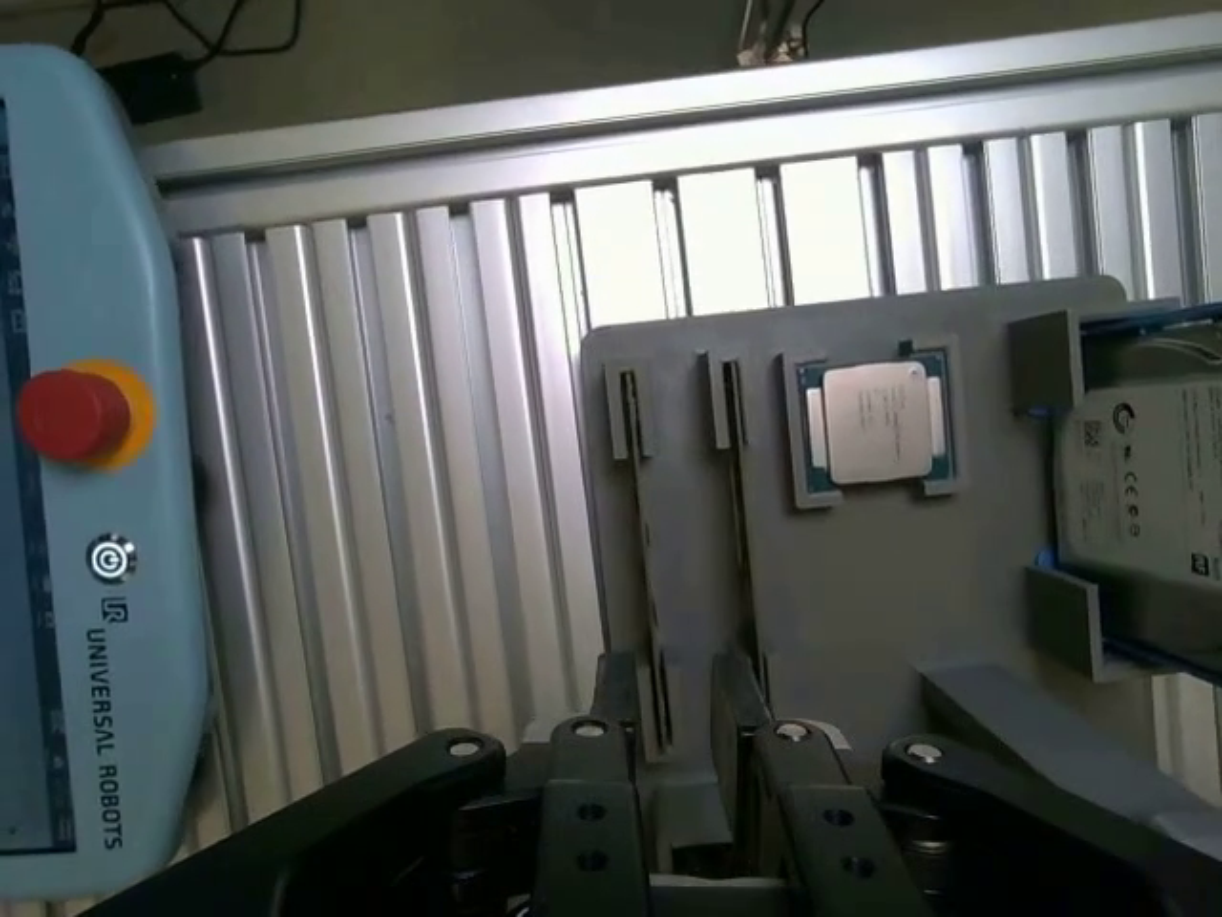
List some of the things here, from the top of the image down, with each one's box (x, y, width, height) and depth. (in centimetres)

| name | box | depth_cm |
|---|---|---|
| black power adapter | [99, 53, 103, 71] | 114.2 |
| silver computer processor | [821, 361, 113, 124] | 27.1 |

